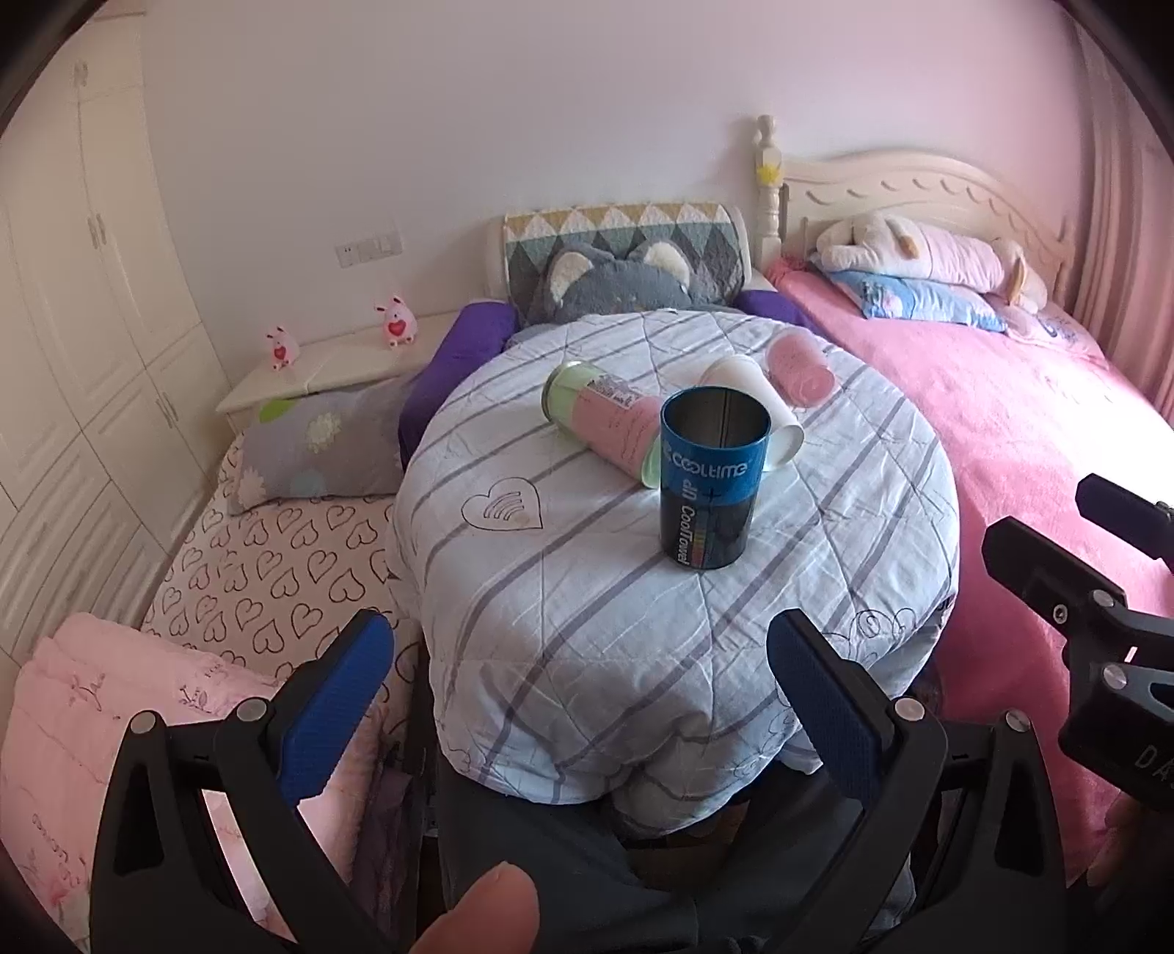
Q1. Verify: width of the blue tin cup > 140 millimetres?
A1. nope

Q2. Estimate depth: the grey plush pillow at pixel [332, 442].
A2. Roughly 1050 millimetres.

